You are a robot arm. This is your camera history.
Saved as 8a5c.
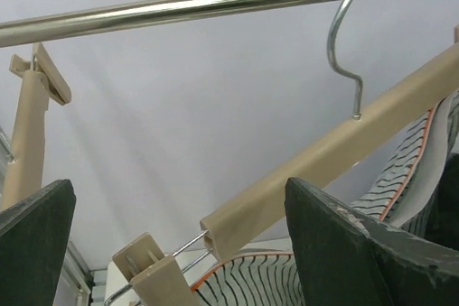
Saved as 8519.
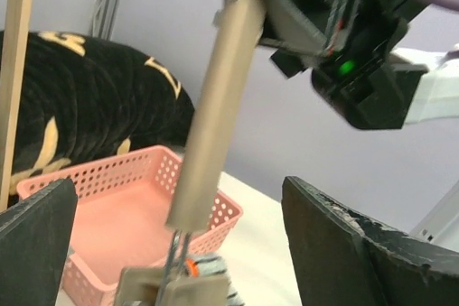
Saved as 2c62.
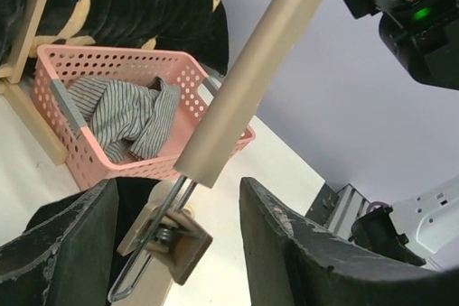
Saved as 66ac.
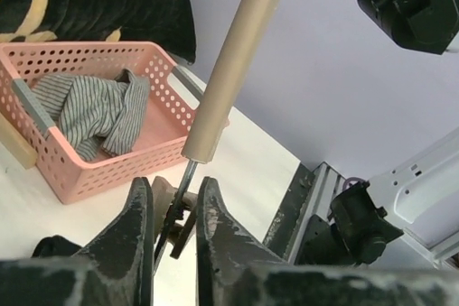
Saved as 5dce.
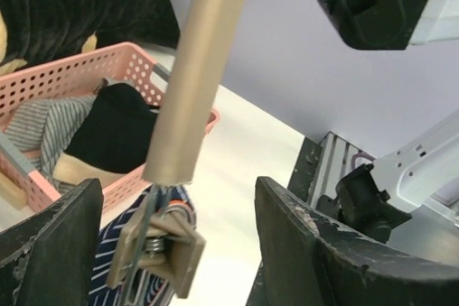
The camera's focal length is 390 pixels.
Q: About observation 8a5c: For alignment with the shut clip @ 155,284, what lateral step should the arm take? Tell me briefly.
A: Best guess: 1.0 centimeters left.
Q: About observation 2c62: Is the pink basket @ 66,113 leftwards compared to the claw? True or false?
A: True.
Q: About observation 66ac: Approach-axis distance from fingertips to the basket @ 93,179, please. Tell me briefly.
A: 16.5 centimeters more.
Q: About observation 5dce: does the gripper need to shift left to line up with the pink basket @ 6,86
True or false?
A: True.
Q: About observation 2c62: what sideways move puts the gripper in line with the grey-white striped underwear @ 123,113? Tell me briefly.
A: Just about 8.2 centimeters left.
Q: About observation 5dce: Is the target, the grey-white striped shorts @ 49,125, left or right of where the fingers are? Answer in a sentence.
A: Pretty sure it's left.
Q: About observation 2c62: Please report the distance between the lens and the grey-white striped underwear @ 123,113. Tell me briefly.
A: Depth: 55.8 centimeters.
